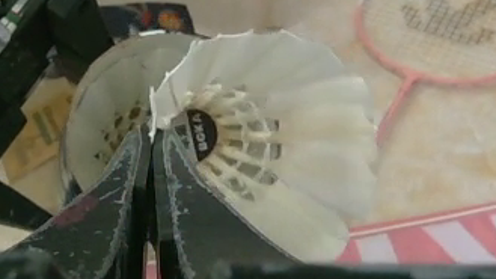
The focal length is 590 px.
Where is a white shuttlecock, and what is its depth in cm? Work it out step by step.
Location: (275, 115)
Edge pixels: (192, 46), (369, 210)
Apparent span = √((369 − 192)² + (210 − 46)²) = 241 px
Actual span ≈ 6.8 cm
Depth = focal length × actual span ÷ apparent span = 590 × 6.8 ÷ 241 = 16.6 cm
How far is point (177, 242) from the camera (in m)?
0.081
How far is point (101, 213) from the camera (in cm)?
9.2
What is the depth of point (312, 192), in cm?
16.7
